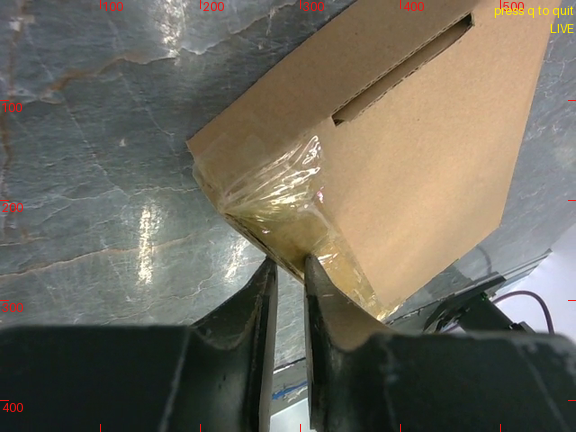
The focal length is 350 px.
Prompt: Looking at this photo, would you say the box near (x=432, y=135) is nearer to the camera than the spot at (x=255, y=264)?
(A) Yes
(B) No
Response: (A)

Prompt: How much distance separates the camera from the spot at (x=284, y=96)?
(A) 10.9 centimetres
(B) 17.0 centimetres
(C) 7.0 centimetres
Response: (A)

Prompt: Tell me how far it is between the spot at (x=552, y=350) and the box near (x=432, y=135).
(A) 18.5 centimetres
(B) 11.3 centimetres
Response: (B)

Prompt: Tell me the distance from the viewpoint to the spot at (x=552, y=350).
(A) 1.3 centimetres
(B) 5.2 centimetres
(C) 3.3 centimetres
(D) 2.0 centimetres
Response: (C)

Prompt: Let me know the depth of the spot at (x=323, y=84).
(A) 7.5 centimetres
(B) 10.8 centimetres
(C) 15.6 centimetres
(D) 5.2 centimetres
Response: (B)

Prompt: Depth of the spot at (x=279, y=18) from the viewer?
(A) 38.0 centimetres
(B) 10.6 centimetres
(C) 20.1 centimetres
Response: (B)

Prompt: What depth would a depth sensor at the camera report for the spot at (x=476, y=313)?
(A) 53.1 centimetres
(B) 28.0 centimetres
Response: (A)

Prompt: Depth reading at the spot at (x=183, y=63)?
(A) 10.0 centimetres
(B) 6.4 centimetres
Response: (A)

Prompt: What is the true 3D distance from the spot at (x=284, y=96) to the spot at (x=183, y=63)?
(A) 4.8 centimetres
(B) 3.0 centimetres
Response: (B)

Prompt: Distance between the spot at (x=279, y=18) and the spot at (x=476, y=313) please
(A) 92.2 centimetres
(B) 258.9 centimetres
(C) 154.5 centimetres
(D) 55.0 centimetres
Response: (D)

